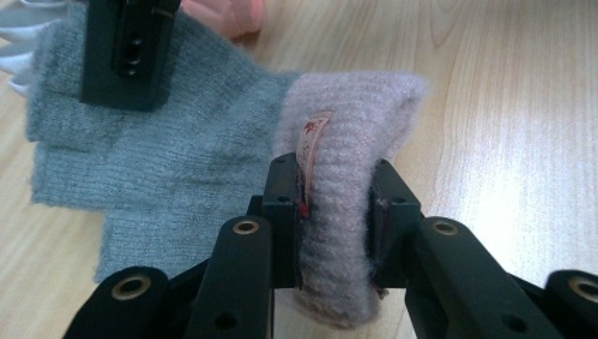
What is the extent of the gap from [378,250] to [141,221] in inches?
3.50

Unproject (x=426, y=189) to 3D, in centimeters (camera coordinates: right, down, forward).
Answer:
(6.4, 1.0, 15.4)

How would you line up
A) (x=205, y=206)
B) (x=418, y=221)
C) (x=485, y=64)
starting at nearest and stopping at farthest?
(x=418, y=221) < (x=205, y=206) < (x=485, y=64)

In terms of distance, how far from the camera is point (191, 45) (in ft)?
0.389

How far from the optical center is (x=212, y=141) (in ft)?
0.414

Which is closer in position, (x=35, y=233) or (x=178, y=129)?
(x=178, y=129)

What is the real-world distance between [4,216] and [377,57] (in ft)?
0.861

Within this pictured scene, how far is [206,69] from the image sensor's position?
125 mm

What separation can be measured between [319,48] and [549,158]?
0.145 metres

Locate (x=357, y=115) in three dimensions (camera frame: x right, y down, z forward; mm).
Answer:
(19, -17, 97)

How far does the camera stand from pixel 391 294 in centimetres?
13.6

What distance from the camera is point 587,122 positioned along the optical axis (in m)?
0.153

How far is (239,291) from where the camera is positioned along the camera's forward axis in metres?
0.053

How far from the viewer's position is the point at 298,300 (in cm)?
9.3

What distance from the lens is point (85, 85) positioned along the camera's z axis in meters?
0.090

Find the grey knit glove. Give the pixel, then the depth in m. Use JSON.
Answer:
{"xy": [175, 163], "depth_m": 0.121}

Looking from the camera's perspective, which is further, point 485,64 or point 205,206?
point 485,64

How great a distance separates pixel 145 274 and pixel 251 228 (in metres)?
0.024
